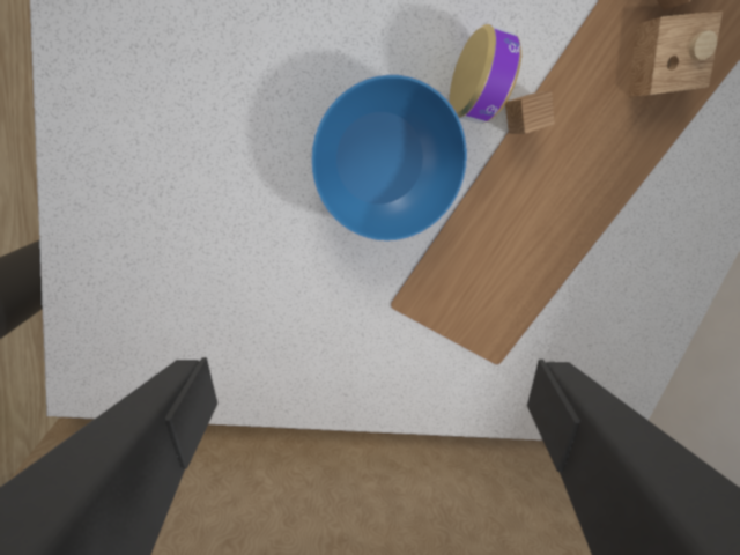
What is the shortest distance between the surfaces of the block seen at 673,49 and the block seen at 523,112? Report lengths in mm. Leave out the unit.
122
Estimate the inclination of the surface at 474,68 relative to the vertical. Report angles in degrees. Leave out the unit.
0
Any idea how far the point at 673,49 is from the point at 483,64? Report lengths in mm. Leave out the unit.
248
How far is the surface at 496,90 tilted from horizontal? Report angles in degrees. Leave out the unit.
23
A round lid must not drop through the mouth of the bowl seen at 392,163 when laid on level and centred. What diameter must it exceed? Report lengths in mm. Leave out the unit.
154
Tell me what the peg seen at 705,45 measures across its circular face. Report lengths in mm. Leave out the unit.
28
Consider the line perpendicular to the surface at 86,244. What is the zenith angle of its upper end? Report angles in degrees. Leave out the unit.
0
